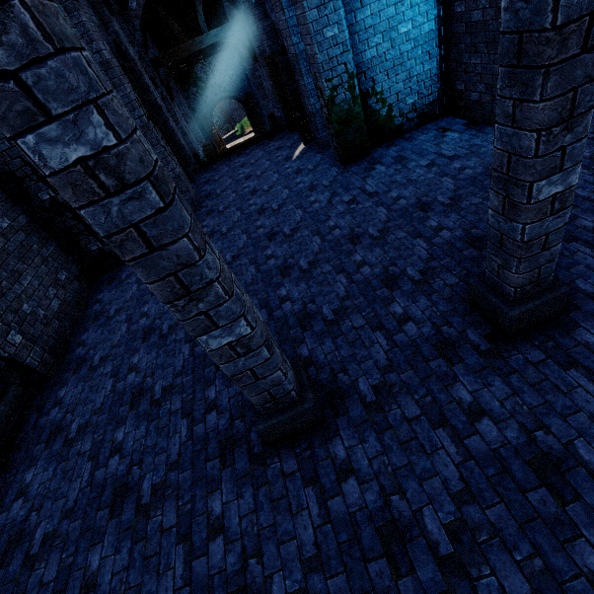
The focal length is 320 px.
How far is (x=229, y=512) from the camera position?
11.4ft

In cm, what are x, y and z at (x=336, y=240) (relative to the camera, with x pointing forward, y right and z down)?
(637, 82, -115)

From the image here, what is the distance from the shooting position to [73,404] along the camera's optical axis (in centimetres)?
564

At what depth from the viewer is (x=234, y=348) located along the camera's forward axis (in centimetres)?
279

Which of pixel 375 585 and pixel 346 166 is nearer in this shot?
pixel 375 585

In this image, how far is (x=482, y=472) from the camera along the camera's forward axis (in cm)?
291

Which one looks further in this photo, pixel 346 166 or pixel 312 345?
pixel 346 166

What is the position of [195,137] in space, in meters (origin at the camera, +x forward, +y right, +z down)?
(20.57, -6.55, -10.36)

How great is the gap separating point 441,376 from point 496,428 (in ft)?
2.43

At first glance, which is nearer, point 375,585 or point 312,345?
point 375,585

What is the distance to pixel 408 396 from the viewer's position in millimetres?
3652

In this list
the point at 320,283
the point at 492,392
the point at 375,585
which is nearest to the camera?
the point at 375,585

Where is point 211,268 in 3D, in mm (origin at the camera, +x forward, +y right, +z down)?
(2318, -620, -206)

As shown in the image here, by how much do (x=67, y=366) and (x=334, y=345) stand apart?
5594mm

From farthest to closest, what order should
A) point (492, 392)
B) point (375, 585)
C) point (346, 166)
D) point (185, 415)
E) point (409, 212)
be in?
point (346, 166) > point (409, 212) > point (185, 415) > point (492, 392) > point (375, 585)

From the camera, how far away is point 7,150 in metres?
7.01

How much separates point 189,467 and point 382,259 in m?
4.25

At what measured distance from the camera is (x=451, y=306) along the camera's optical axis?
430 centimetres

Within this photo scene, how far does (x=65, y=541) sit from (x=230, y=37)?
1766cm

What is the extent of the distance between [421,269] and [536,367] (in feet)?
6.86

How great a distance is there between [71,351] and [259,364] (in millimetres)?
5933

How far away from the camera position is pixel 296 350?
472cm

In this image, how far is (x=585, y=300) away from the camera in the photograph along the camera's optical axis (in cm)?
370
